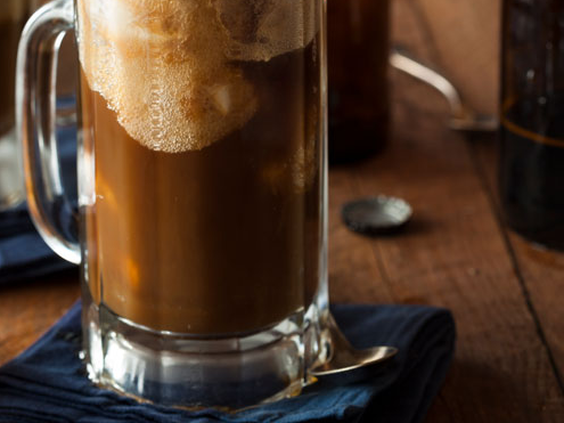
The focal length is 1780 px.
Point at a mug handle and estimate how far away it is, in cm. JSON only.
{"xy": [42, 125], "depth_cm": 70.1}
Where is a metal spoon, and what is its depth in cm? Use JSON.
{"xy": [448, 91], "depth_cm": 93.4}
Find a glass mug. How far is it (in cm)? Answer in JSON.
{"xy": [188, 178], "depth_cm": 62.5}
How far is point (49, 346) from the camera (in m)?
0.696
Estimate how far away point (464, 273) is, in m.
0.765
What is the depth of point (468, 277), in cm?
76.1
